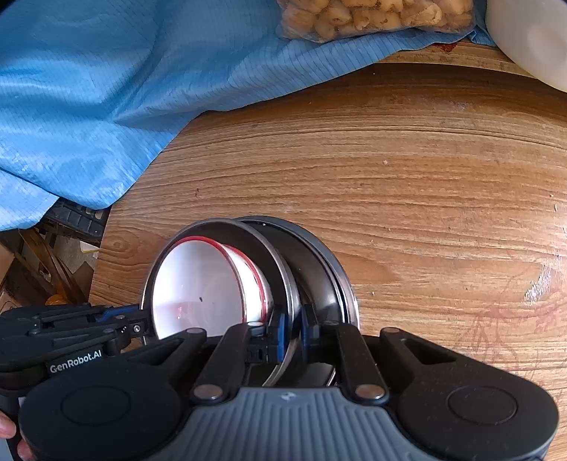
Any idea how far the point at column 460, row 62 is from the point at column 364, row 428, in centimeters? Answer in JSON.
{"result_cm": 24.2}
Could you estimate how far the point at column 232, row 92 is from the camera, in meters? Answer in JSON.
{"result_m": 0.245}
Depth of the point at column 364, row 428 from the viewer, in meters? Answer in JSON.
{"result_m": 0.041}
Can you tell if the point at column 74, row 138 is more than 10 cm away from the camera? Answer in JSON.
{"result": true}
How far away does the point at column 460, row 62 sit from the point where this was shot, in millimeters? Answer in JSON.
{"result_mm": 155}
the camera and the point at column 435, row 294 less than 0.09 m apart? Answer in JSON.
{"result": false}
